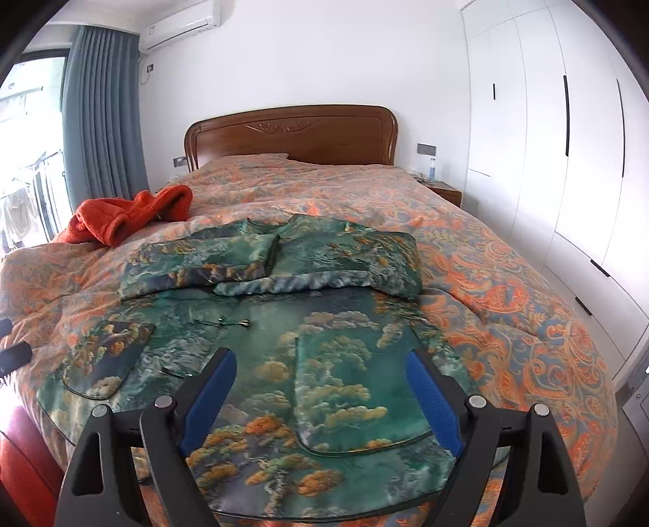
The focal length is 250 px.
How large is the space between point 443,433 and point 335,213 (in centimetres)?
68.1

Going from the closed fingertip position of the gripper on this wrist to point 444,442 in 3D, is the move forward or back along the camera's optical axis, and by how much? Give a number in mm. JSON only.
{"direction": "back", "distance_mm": 62}

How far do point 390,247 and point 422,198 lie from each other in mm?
572

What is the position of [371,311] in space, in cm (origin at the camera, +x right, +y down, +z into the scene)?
(6.7, 4.2, 32.0)

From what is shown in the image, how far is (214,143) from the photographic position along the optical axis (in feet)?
6.18

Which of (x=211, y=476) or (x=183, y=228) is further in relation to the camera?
(x=183, y=228)

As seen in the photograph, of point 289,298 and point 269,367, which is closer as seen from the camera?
point 269,367

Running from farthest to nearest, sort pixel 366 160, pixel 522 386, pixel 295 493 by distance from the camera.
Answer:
pixel 366 160, pixel 522 386, pixel 295 493

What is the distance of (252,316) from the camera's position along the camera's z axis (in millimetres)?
317

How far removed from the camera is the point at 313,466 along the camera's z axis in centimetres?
15.6

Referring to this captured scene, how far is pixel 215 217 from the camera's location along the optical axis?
73.6cm

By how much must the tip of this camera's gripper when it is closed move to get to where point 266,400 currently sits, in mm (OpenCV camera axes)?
(-52, 77, 80)

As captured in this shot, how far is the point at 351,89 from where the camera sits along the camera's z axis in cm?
166.4

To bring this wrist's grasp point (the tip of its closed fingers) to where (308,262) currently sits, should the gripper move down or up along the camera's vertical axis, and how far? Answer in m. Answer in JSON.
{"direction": "up", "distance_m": 0.063}

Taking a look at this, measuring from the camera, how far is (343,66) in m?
1.54

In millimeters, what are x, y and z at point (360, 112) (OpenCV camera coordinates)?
(334, -1387, 1720)

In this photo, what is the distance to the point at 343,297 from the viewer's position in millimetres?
349

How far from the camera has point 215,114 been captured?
181.8cm

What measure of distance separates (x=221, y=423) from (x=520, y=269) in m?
0.58

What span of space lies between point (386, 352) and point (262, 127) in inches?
84.74

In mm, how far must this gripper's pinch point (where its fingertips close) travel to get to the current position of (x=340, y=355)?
131

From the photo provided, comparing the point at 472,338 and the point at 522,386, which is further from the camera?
the point at 472,338

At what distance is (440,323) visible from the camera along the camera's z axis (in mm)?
331

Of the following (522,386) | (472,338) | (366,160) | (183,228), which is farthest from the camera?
(366,160)

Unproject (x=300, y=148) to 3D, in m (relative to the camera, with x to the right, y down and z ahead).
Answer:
(-0.169, -1.089, 1.888)

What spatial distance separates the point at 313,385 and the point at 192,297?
0.865 feet

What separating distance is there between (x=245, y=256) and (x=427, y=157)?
2.16 meters
